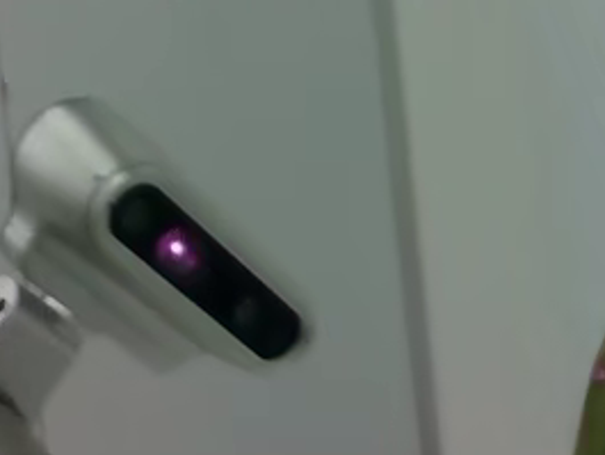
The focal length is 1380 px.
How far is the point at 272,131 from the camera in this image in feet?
4.39

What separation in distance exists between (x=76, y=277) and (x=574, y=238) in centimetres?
48.2

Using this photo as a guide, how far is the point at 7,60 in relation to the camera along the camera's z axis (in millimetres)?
1327

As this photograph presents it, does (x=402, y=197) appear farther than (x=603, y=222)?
Yes

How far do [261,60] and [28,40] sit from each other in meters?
0.22

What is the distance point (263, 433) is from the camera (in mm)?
1368

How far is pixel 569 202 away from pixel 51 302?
48.2 centimetres

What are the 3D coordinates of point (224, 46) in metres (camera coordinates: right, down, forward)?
(-0.075, -0.174, 1.329)

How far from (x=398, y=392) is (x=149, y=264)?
99.5 centimetres

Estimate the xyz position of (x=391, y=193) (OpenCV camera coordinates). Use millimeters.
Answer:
(87, -33, 1343)

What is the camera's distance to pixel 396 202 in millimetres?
1338

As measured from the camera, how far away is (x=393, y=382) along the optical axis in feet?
4.49

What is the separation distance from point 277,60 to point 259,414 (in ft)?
1.13

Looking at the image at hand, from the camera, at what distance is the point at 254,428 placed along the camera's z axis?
4.488 ft

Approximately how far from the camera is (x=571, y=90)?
2.614 ft

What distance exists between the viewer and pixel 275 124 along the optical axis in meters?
1.34

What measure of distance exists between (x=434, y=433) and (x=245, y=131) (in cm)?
34.5

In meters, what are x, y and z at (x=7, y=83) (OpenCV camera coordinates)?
(-0.279, -0.137, 1.328)

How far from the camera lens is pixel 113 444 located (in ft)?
4.48
